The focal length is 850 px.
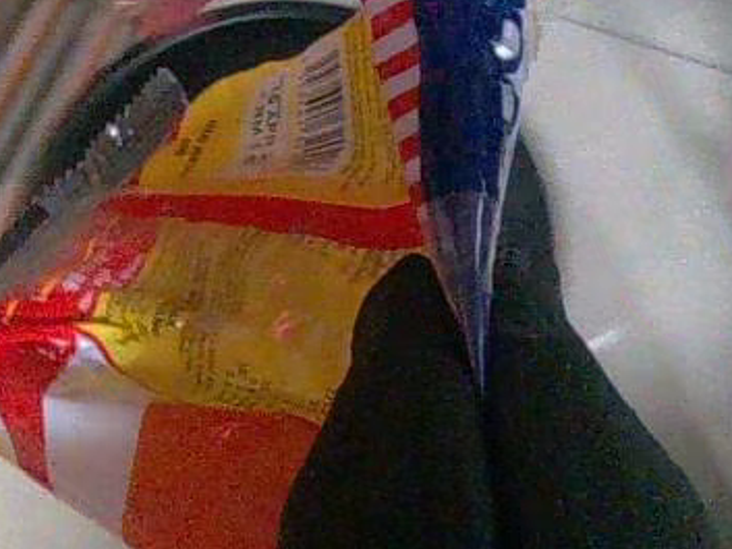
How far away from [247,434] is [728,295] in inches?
23.11

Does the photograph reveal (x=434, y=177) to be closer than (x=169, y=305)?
Yes

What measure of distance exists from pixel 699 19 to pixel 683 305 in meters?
0.232

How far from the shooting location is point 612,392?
0.233 ft

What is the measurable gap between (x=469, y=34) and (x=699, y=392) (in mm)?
586

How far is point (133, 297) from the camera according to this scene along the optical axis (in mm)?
151

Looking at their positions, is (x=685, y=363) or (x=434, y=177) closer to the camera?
(x=434, y=177)

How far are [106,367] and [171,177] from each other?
5.3cm

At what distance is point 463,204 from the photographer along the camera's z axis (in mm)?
79

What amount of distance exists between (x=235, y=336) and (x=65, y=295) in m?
0.041

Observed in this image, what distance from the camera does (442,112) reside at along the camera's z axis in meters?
0.085

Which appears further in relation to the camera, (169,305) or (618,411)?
(169,305)

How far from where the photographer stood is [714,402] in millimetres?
613

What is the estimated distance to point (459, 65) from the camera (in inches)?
3.42

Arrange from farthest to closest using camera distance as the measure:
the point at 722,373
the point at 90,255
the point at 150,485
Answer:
the point at 722,373
the point at 90,255
the point at 150,485

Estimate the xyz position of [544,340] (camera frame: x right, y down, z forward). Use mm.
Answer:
(15, 6, 73)

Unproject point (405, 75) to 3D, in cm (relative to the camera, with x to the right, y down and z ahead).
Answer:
(0.4, -2.2, 9.2)

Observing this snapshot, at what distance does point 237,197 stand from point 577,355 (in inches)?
3.84

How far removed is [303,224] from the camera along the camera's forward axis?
143 millimetres

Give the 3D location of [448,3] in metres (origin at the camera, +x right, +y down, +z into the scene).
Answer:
(0.009, -0.030, 0.092)

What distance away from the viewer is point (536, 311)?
76 mm

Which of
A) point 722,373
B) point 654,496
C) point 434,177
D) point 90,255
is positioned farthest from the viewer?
point 722,373

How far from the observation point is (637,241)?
63.9cm
